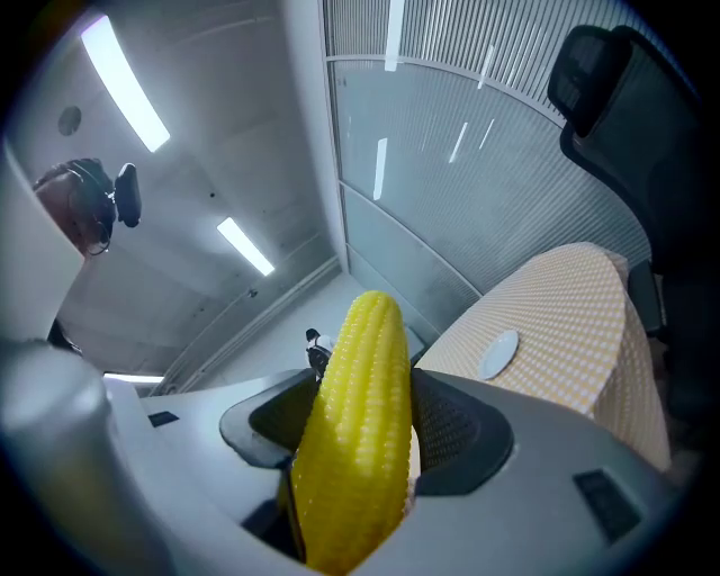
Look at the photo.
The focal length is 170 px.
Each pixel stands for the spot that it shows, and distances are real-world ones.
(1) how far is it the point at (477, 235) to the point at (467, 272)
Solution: 0.3 metres
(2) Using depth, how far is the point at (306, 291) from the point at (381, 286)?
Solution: 1.8 metres
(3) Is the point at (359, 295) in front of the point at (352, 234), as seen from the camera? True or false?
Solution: False
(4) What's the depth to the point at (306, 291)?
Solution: 3.6 metres
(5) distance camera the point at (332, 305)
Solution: 3.5 metres
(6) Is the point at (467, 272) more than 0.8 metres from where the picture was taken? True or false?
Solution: True
